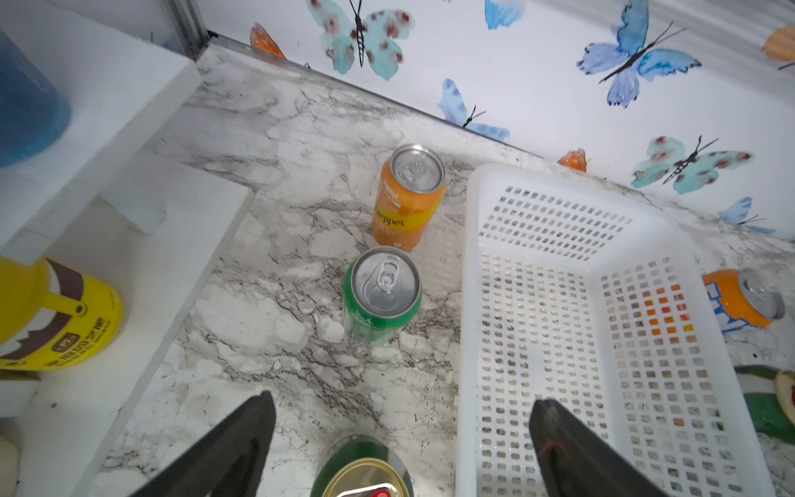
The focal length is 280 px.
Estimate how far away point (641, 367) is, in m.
0.31
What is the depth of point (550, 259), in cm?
38.3
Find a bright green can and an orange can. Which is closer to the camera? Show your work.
Bright green can: pixel (382, 287), depth: about 21.1 cm
Orange can: pixel (412, 185), depth: about 25.2 cm
Comparison: 21.1 < 25.2
Closer to the camera: bright green can
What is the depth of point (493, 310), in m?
0.34
